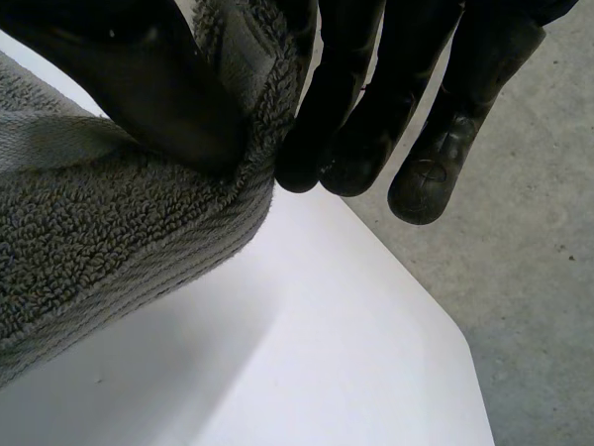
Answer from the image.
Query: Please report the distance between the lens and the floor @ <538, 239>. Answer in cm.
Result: About 61.8 cm from the camera.
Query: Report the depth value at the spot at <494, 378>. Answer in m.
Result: About 0.692 m.
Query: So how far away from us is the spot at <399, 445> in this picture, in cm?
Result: The camera is 29.0 cm from the spot at <399, 445>.
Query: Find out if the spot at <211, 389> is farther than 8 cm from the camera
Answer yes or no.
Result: Yes
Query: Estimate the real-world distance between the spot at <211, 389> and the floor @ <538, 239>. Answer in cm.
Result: Estimated: 60.0 cm.
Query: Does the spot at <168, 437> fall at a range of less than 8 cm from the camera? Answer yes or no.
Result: No
